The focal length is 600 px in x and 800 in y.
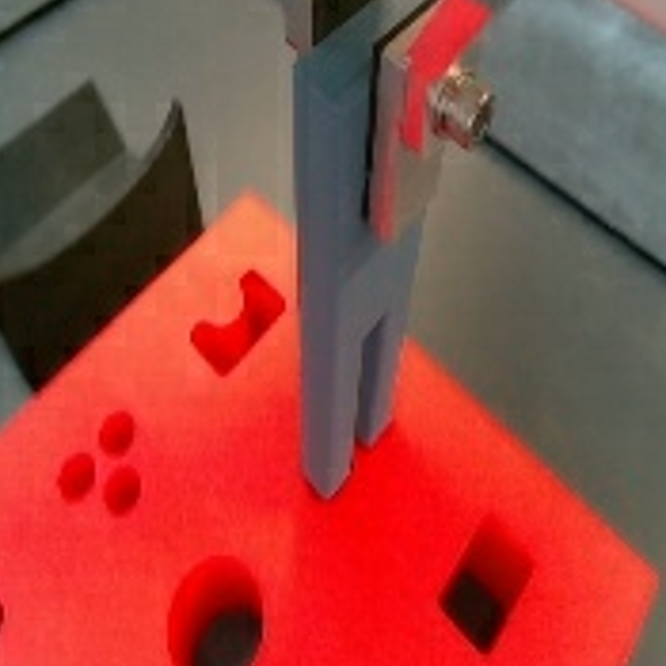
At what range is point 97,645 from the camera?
21.7cm

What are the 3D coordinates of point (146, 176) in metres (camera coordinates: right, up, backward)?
(-0.098, 0.061, -0.308)

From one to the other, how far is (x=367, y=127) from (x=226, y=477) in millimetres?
153

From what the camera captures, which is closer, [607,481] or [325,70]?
[325,70]

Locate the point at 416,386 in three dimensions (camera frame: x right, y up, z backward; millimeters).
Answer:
(37, -17, -265)

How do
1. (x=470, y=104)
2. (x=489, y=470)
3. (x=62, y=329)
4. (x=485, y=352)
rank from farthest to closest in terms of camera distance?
(x=485, y=352) → (x=62, y=329) → (x=489, y=470) → (x=470, y=104)

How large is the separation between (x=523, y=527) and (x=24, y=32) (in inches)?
17.74

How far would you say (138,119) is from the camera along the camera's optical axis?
1.344ft

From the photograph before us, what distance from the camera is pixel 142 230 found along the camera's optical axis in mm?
322

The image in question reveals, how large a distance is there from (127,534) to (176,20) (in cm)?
33.4

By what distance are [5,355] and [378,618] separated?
234mm

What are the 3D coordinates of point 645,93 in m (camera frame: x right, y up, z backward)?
(0.188, 0.109, -0.354)

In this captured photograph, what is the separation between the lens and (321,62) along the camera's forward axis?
0.118m

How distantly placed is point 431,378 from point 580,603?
88 mm

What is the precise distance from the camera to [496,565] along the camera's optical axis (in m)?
0.250

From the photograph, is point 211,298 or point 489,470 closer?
point 489,470

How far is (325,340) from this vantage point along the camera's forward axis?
6.86 inches

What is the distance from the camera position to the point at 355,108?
117 mm

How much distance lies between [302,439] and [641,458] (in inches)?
7.41

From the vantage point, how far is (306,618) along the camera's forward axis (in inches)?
8.76

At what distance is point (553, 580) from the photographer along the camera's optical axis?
9.04 inches

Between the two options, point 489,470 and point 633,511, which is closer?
point 489,470

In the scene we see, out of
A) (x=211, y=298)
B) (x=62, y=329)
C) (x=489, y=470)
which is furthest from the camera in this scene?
(x=62, y=329)
